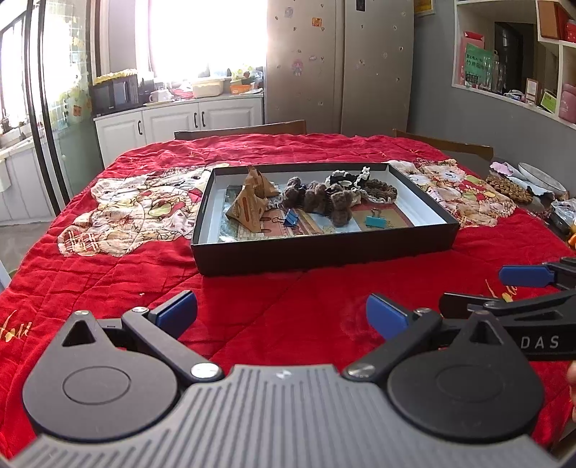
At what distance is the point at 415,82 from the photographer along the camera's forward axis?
1.417m

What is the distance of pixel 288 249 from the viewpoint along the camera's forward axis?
0.874ft

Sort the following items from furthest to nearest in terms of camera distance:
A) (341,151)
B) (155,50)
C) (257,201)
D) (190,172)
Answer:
1. (155,50)
2. (341,151)
3. (190,172)
4. (257,201)

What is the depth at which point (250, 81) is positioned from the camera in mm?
1780

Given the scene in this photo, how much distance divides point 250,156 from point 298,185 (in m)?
0.250

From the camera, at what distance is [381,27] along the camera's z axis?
3.901ft

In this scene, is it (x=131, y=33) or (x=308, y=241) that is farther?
(x=131, y=33)

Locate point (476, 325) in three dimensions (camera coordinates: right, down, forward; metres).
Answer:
(0.069, 0.035, 0.074)

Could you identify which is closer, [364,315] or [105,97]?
[364,315]

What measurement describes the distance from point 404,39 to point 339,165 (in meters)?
1.460

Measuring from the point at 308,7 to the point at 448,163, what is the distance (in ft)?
4.003

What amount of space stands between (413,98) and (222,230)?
5.624ft

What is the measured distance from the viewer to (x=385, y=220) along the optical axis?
1.115ft

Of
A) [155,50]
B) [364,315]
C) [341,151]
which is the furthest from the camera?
[155,50]

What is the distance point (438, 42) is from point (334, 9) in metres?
0.640

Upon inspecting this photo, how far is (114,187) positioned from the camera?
1.558 ft

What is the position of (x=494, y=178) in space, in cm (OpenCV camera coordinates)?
(58.5, -14.1, 57.3)

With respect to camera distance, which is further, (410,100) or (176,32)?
(176,32)

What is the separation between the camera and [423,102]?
139.5 cm

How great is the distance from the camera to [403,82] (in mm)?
1387

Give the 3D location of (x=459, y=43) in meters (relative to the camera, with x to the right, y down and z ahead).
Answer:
(0.936, -0.997, 0.946)

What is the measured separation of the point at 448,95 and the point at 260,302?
154.1 centimetres

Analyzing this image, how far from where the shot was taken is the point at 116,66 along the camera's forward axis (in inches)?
66.51
